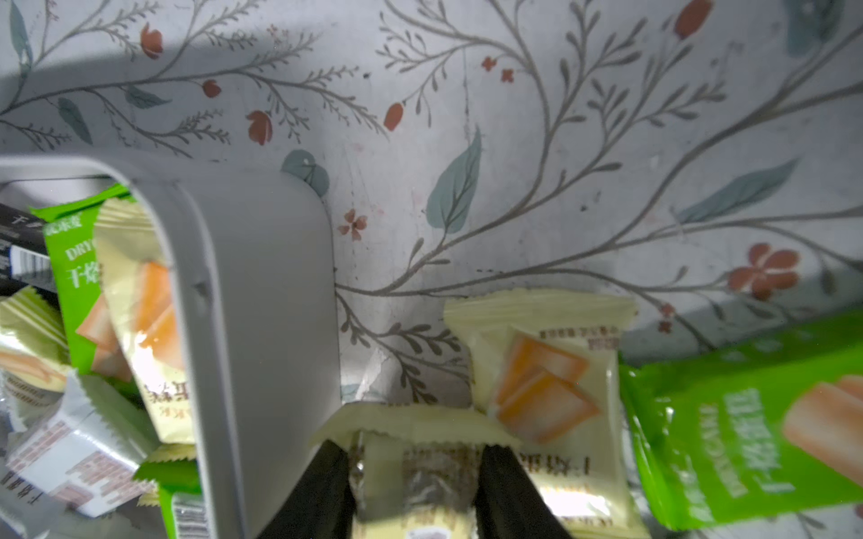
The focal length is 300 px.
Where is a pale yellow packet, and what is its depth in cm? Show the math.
Location: (136, 281)
Opposite edges: (120, 199), (165, 443)
Apparent size = √((165 − 120)² + (443 − 199)²) = 248 px
True size ≈ 7.4 cm
Distance = focal length × true size / apparent size = 300 × 7.4 / 248 = 9.0 cm
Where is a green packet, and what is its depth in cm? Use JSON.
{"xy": [747, 418], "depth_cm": 8.0}
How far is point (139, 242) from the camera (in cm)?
8.5
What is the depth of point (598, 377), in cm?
8.4
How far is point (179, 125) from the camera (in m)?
0.124
